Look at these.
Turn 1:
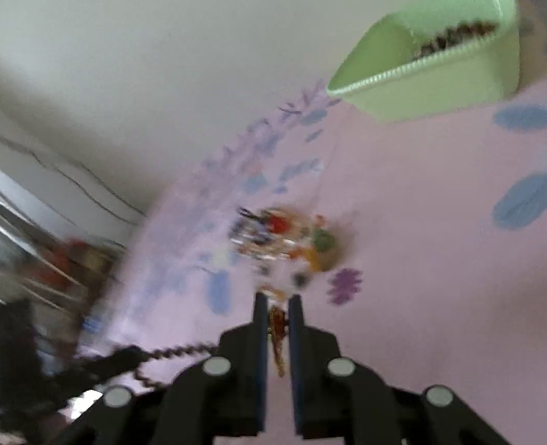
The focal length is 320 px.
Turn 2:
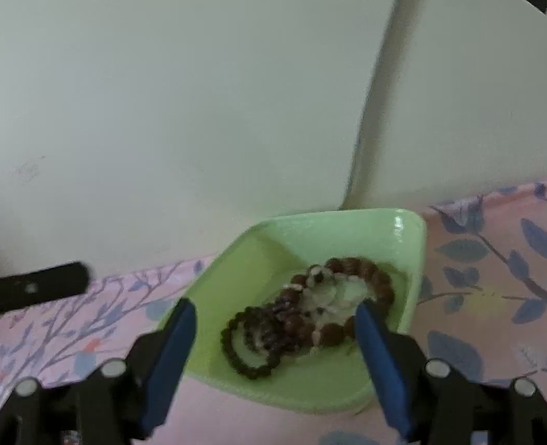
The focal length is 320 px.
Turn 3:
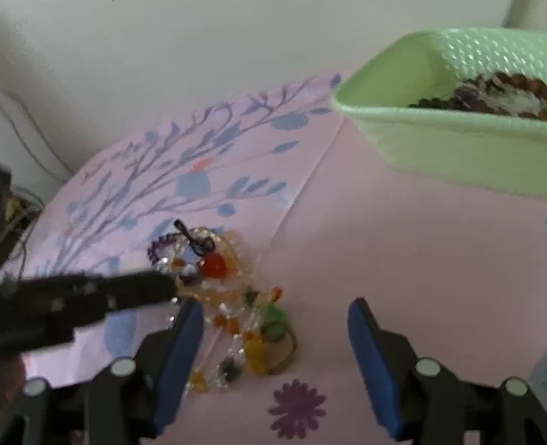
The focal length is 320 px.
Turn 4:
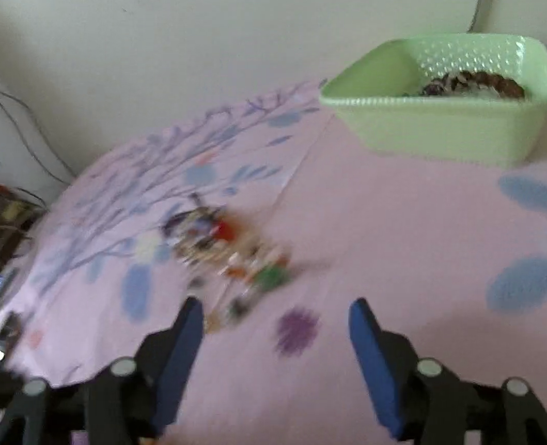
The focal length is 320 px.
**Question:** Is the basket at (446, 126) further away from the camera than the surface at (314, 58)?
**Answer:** no

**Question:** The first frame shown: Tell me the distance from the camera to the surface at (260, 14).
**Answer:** 34.4 centimeters

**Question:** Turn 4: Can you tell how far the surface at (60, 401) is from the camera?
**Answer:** 6.1 centimeters

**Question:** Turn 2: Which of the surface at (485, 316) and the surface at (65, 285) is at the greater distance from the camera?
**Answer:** the surface at (485, 316)

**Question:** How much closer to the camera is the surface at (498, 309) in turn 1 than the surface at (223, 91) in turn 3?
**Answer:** 28.8 centimeters

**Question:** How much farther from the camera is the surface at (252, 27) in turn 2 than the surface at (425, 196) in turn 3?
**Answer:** 5.2 centimeters

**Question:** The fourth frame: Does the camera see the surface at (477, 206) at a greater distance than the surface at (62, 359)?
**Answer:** no

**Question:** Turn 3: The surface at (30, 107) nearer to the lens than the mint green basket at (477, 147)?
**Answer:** no

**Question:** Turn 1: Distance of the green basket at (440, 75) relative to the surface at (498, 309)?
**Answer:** 14.6 centimeters

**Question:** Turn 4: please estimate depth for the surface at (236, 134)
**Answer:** 37.9 centimeters

